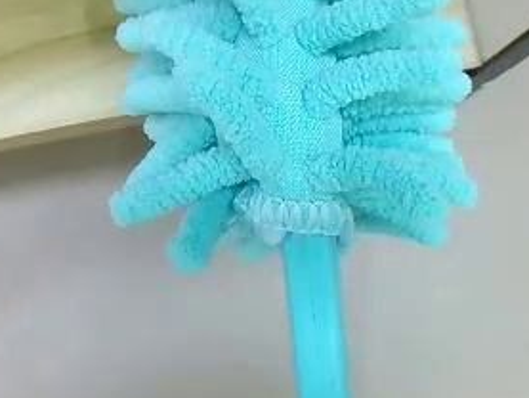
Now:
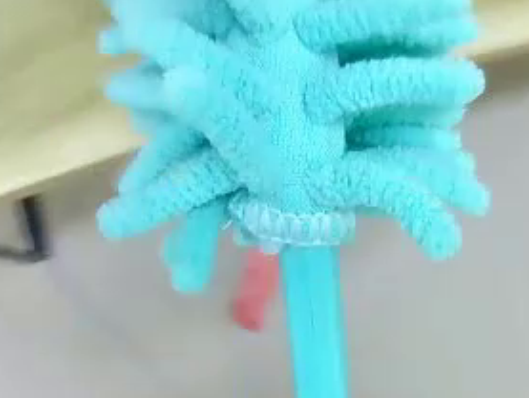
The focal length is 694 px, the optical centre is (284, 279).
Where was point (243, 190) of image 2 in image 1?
moved
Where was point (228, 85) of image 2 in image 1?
moved
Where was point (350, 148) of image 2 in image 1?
moved
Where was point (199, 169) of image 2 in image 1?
moved
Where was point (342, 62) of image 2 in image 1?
moved
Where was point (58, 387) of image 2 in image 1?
out of view
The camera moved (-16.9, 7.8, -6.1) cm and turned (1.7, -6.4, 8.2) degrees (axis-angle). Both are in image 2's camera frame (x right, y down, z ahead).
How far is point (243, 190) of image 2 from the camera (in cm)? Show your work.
Match in image 1: it moved, so can't triangulate
Depth by eye ≈ 10.8 cm
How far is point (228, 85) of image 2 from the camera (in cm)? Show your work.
Match in image 1: it moved, so can't triangulate
Depth by eye ≈ 9.8 cm
